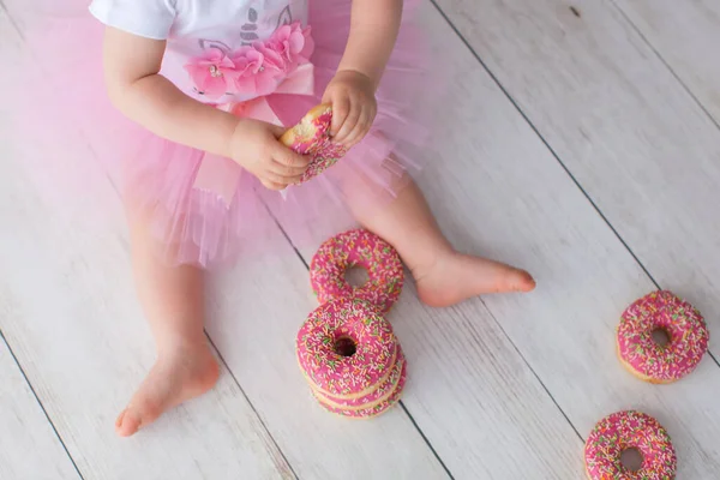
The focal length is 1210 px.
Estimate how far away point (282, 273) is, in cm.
117.7
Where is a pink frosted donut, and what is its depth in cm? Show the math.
Location: (346, 348)
Edge pixels: (346, 299), (347, 399)
Span in pixels = sqrt((347 - 346)**2 + (399 - 299)**2) = 100 px
Physical span ~ 8.8 cm
Distance from the camera = focal length * physical span / span in pixels = 1210 * 8.8 / 100 = 106.5 cm
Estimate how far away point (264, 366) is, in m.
1.155
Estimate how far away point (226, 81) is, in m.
1.048
